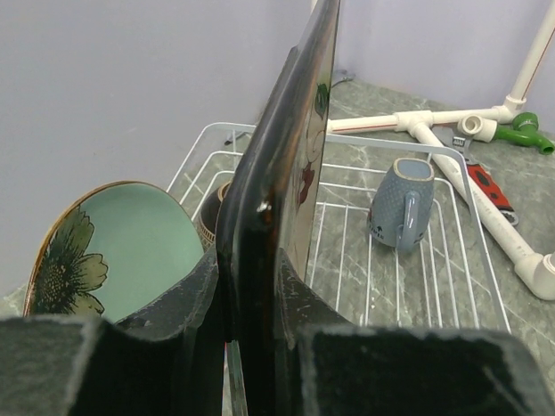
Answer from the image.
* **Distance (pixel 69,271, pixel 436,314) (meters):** 0.357
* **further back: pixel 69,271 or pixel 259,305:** pixel 69,271
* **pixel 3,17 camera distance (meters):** 0.330
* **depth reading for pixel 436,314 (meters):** 0.415
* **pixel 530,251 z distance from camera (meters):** 0.443
